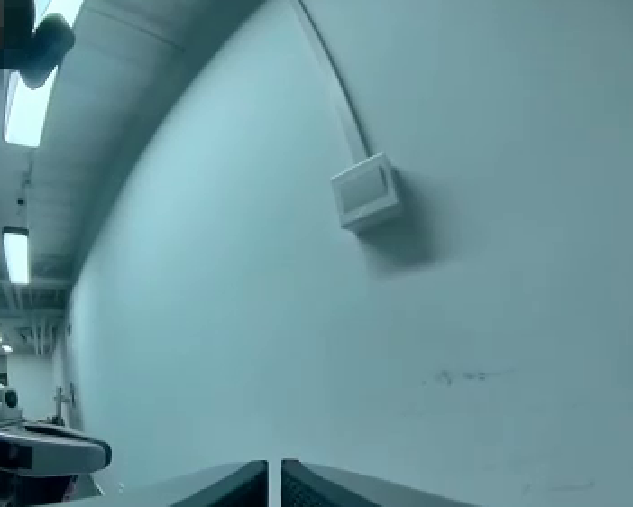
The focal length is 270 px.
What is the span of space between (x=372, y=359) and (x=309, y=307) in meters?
0.14

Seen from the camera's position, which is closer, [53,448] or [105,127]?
[53,448]

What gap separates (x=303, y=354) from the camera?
44.4 cm

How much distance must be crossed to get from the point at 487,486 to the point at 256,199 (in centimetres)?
63.2

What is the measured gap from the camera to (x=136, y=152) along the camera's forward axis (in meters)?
1.26

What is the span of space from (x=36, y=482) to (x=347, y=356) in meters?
0.42

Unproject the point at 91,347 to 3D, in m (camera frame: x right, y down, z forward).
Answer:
(-1.645, 0.601, 1.500)

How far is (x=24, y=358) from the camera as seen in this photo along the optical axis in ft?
8.28

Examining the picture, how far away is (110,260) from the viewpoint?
4.239 ft

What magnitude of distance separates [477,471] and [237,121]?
856 millimetres

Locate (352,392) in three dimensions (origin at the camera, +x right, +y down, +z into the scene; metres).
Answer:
(0.060, 0.206, 0.377)

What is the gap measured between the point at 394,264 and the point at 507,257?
0.15 metres

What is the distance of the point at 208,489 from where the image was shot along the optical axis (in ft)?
0.19

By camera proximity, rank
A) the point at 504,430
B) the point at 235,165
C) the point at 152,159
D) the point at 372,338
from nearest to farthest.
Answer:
1. the point at 504,430
2. the point at 372,338
3. the point at 235,165
4. the point at 152,159

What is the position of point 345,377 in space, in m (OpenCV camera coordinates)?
(0.049, 0.188, 0.390)

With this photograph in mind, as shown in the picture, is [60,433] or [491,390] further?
[491,390]

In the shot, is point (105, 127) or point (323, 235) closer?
point (323, 235)

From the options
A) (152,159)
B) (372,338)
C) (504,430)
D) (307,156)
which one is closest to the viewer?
(504,430)

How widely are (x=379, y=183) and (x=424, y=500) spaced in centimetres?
36.3

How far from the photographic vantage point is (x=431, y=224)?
1.216 ft

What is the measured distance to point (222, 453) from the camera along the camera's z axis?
1.687ft

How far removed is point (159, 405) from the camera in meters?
0.74

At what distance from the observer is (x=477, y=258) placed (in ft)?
1.08
